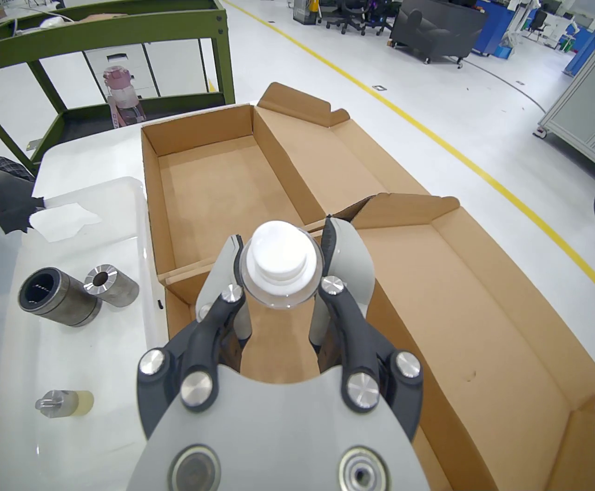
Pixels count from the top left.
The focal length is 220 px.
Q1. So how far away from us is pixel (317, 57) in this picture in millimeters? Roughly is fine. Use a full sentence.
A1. In this image, the depth of pixel (317, 57) is roughly 2464 mm.

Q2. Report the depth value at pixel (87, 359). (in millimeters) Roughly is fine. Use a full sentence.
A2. Pixel (87, 359) is at a depth of 249 mm.

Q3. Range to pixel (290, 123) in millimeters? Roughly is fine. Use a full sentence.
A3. Pixel (290, 123) lies at roughly 444 mm from the camera.

